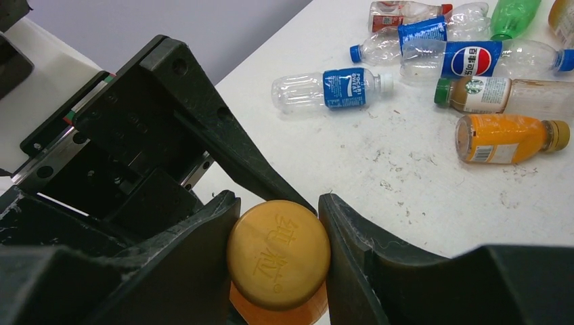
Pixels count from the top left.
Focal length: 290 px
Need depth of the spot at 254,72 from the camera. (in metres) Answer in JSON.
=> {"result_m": 0.679}
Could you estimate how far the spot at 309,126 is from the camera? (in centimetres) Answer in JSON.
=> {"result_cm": 54.5}
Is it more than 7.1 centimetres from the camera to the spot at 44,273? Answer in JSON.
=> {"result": false}
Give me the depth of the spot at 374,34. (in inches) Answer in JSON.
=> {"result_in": 21.9}
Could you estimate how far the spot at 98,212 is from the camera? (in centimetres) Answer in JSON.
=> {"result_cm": 15.4}
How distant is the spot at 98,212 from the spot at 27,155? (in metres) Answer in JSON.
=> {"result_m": 0.043}
